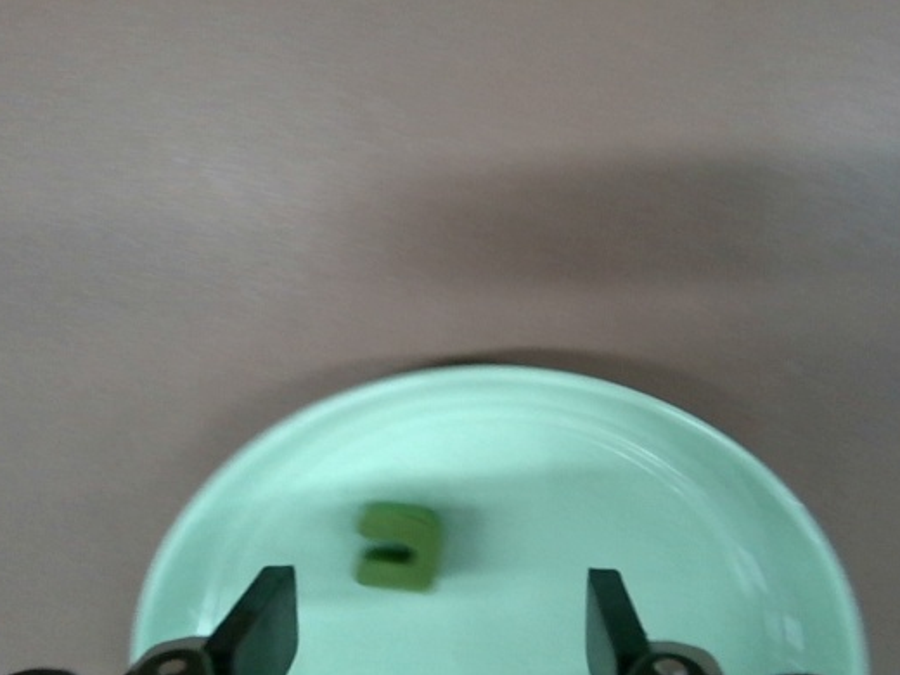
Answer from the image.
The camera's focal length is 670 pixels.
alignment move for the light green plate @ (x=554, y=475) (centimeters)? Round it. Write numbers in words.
right: three centimetres and up: three centimetres
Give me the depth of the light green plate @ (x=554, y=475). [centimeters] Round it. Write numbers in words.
nineteen centimetres
